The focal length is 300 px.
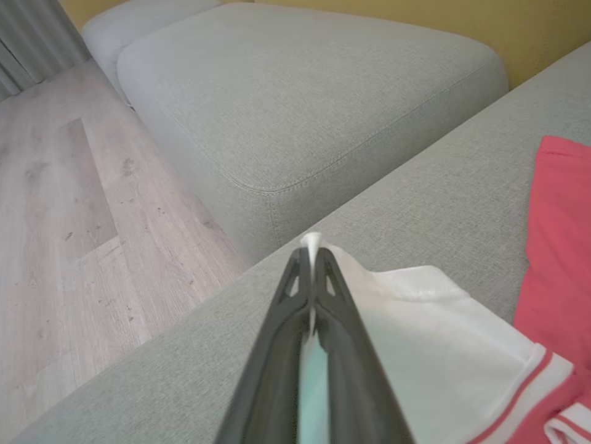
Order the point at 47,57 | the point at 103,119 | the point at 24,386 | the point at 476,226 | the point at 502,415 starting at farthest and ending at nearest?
the point at 47,57 > the point at 103,119 > the point at 24,386 > the point at 476,226 > the point at 502,415

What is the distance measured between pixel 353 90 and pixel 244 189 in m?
0.242

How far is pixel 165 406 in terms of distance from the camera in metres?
0.210

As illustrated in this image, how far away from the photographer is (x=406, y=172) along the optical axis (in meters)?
0.328

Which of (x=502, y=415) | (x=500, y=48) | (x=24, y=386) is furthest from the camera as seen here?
(x=24, y=386)

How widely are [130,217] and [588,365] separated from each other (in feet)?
3.668

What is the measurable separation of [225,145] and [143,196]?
0.723 m

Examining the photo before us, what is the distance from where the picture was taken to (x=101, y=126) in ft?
5.214

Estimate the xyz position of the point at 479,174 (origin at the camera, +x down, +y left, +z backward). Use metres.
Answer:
(-0.047, -0.180, -0.282)

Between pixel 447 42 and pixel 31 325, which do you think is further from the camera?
pixel 31 325

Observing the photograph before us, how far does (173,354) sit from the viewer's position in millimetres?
246

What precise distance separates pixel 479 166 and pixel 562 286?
154 millimetres

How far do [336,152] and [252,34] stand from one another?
54.8 centimetres

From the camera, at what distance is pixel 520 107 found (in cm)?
35.2

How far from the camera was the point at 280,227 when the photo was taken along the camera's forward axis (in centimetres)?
41.3

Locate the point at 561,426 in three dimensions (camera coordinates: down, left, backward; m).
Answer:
(0.093, -0.120, -0.119)

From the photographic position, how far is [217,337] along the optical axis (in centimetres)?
24.3

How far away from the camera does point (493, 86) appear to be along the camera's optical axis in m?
0.522

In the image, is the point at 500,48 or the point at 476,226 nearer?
the point at 476,226

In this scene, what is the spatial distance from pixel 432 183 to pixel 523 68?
1.539 ft

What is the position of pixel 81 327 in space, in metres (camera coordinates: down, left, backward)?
(0.265, 0.539, -0.755)

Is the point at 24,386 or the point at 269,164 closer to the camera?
the point at 269,164

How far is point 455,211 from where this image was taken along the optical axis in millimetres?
256
